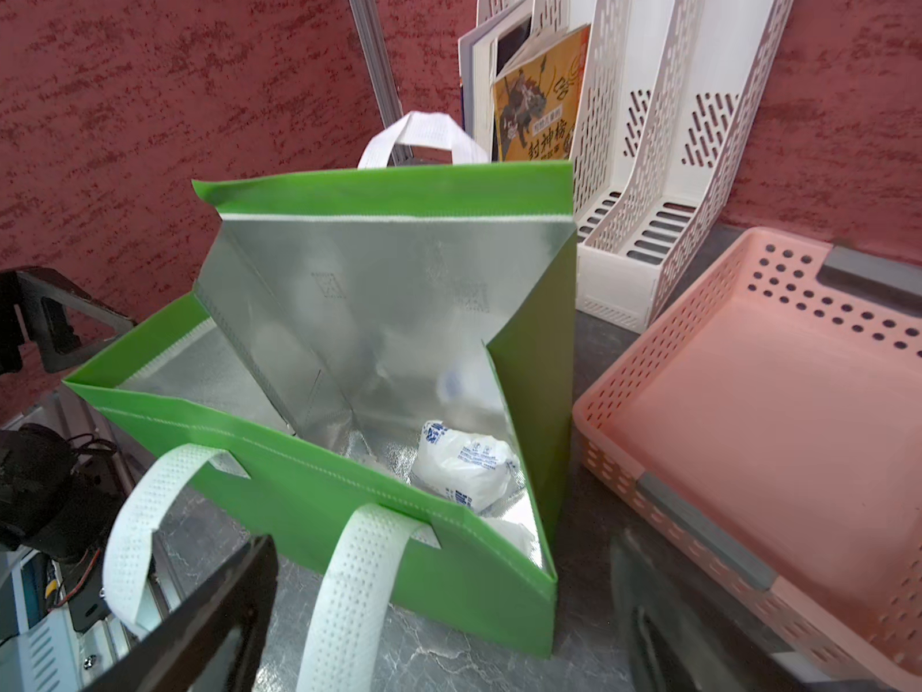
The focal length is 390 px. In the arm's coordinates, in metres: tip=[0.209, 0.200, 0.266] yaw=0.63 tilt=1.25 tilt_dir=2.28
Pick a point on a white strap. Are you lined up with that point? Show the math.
White strap: at (357, 585)
Where the gripper would land if lowered vertically: (522, 684)
Error right in the picture: about -0.042 m
Error up in the picture: about 0.007 m
Picture right, in the arm's axes = (cos(yaw), sin(yaw)) = (cos(0.63), sin(0.63)) = (0.808, 0.589)
Picture up, in the arm's axes = (-sin(yaw), cos(yaw)) = (-0.589, 0.808)
Move = error right * picture right + error up * picture up = -0.042 * (0.808, 0.589) + 0.007 * (-0.589, 0.808) = (-0.038, -0.019) m
Target = tip + move = (0.209, 0.200) + (-0.038, -0.019) = (0.171, 0.181) m
Length of the move = sqrt((-0.038)^2 + (-0.019)^2) = 0.042 m
Lined up (within 0.02 m)? 0.042 >= 0.02, so no
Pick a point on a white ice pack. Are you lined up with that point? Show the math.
White ice pack: at (461, 465)
Where the gripper would land if lowered vertically: (522, 684)
Error right in the picture: about -0.032 m
Error up in the picture: about 0.137 m
Picture right, in the arm's axes = (cos(yaw), sin(yaw)) = (cos(0.63), sin(0.63)) = (0.808, 0.589)
Picture up, in the arm's axes = (-sin(yaw), cos(yaw)) = (-0.589, 0.808)
Move = error right * picture right + error up * picture up = -0.032 * (0.808, 0.589) + 0.137 * (-0.589, 0.808) = (-0.107, 0.092) m
Target = tip + move = (0.209, 0.200) + (-0.107, 0.092) = (0.102, 0.292) m
Length of the move = sqrt((-0.107)^2 + 0.092^2) = 0.141 m
Lined up (within 0.02 m)? 0.141 >= 0.02, so no
